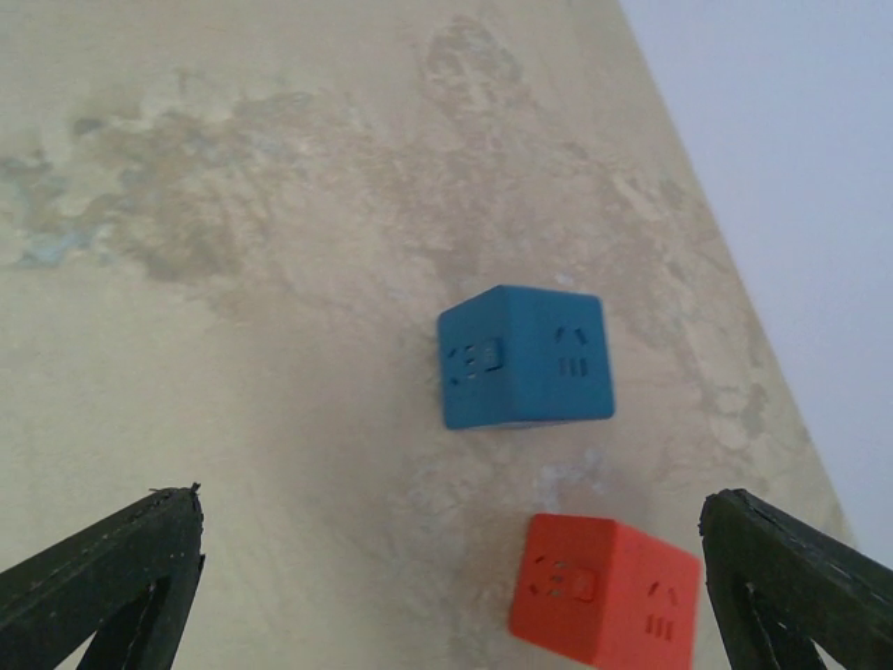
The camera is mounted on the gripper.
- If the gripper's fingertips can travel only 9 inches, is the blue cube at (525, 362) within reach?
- Yes.
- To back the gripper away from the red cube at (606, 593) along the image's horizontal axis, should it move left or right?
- Left.
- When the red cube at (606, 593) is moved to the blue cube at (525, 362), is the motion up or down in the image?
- Up.
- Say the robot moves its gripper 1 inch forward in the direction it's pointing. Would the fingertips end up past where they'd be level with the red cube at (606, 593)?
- No.
